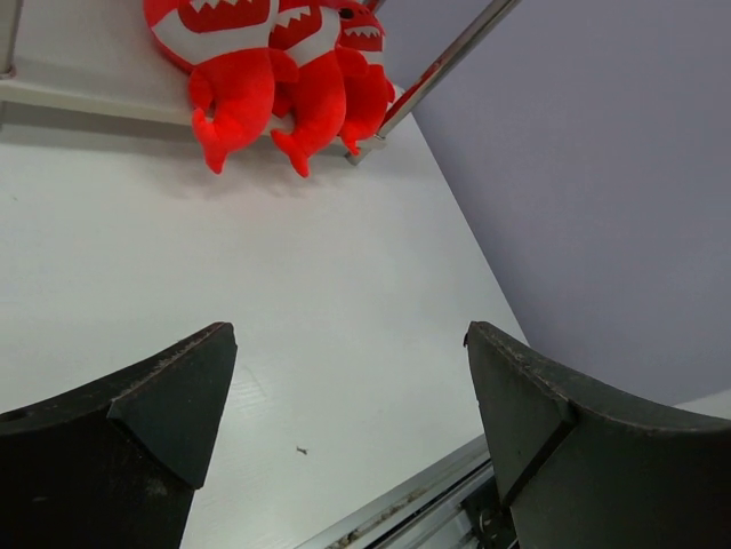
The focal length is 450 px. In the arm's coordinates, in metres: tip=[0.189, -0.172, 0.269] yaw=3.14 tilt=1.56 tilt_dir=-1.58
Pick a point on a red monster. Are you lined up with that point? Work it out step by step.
Red monster: pixel (305, 33)
Going straight down, the gripper lands at: (125, 485)
Gap right in the image ≈ 0.007 m
Gap up in the image ≈ 0.431 m
Image right, in the arm's axes = (cos(yaw), sin(yaw)) = (cos(3.14), sin(3.14)) = (-1.000, 0.002)
Image up, in the arm's axes = (-sin(yaw), cos(yaw)) = (-0.002, -1.000)
Move = gap right × image right + gap up × image up = 0.007 × (-1.000, 0.002) + 0.431 × (-0.002, -1.000) = (-0.008, -0.431) m
Target = tip + move = (0.189, -0.172) + (-0.008, -0.431) = (0.181, -0.603) m
Length of the move = √((-0.008)² + (-0.431)²) = 0.431 m
Lined up (within 0.02 m)? 0.431 ≥ 0.02, so no
